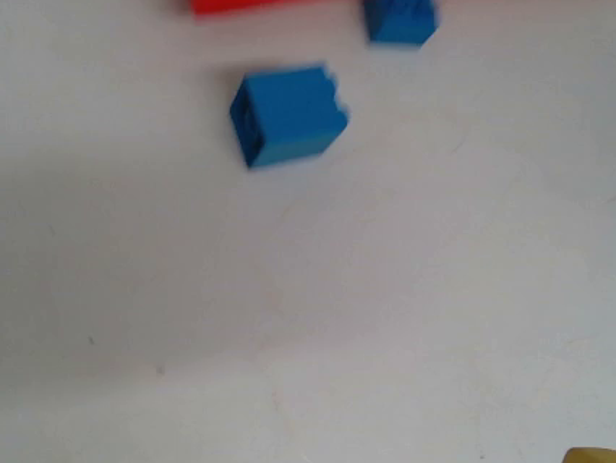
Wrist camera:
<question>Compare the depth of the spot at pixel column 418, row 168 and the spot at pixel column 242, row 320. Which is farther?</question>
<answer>The spot at pixel column 418, row 168.</answer>
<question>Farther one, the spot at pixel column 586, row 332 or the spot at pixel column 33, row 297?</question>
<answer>The spot at pixel column 586, row 332.</answer>
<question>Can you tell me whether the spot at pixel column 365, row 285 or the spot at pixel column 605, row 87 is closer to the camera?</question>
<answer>The spot at pixel column 365, row 285.</answer>
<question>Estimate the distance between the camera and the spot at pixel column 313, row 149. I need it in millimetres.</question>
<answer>264 millimeters.</answer>
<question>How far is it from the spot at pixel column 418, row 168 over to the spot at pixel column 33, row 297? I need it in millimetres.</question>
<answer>191 millimeters.</answer>
